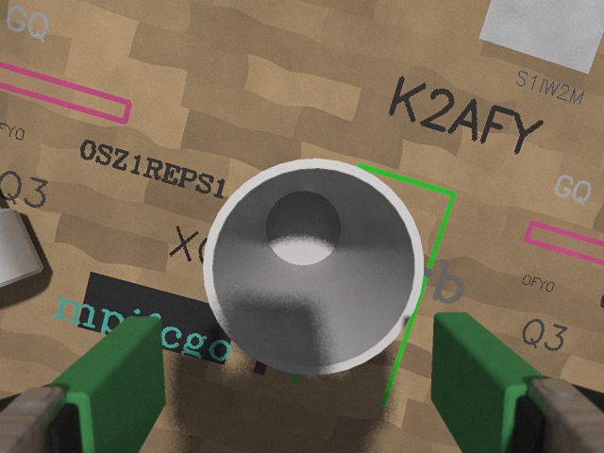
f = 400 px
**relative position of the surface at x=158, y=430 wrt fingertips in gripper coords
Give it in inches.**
Travel 3.5 inches to the left, 4.5 inches down and 5.3 inches forward.

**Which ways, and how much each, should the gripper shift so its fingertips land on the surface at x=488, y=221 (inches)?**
It's 4.6 inches to the right, 0.8 inches up and 5.5 inches forward.

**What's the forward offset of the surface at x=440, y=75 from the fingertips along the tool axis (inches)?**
Estimated 5.5 inches.

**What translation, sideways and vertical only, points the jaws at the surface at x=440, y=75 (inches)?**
It needs 3.3 inches to the right and 4.2 inches up.

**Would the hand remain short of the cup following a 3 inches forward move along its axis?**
yes

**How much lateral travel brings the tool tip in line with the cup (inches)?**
I'd say 0.4 inches to the right.

